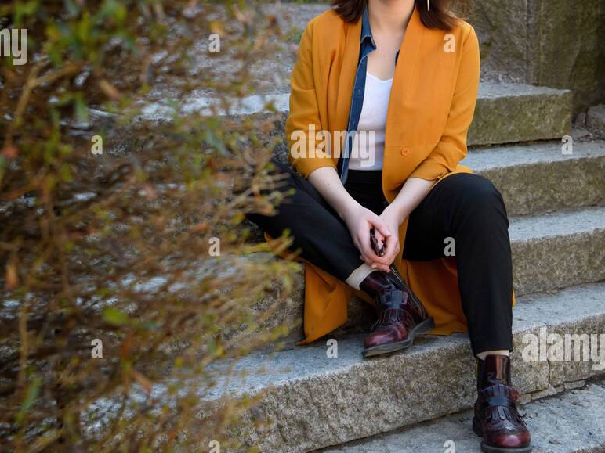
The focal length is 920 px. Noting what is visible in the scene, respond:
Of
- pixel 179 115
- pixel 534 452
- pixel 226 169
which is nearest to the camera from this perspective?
pixel 179 115

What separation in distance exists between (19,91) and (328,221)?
1.46 m

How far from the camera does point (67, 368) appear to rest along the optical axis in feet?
5.31

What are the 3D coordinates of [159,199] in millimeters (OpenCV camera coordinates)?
(-254, -49, 1647)

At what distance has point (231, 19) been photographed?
1.66m

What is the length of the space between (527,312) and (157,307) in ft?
6.15

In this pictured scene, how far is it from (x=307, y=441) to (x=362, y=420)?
0.19m

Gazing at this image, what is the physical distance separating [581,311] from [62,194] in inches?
84.6

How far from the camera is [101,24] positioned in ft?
4.76

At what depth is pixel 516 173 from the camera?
3709mm

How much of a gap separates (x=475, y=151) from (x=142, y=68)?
2.62 meters

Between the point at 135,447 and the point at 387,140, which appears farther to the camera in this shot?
the point at 387,140

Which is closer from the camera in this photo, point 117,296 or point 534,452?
point 117,296

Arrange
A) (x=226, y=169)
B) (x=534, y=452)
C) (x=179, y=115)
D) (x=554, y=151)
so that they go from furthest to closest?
1. (x=554, y=151)
2. (x=534, y=452)
3. (x=226, y=169)
4. (x=179, y=115)

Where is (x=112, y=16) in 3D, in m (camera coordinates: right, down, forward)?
(-0.29, -0.32, 1.39)

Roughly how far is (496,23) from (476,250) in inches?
81.8

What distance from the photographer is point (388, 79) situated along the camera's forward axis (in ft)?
10.0

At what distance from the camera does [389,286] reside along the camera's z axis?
2.81m

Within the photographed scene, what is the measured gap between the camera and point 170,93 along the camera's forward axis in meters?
1.81

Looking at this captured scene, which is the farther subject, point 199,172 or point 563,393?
point 563,393

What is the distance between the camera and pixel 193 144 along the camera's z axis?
159 cm

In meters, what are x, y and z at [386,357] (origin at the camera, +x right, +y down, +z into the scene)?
(0.25, 0.39, 2.75)

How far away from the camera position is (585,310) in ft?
10.5
